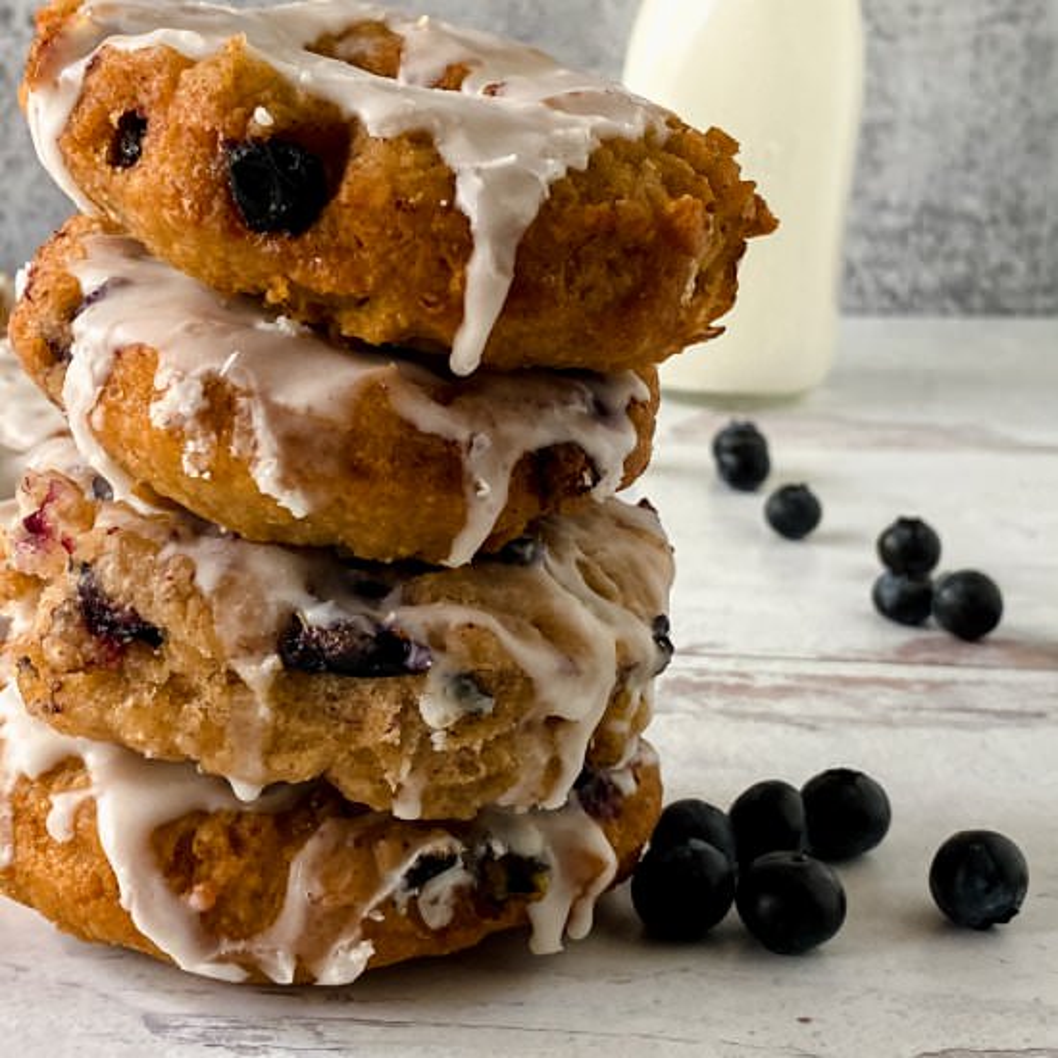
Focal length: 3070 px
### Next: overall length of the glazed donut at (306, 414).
roughly 7.4 centimetres

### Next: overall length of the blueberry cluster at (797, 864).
roughly 5.0 centimetres

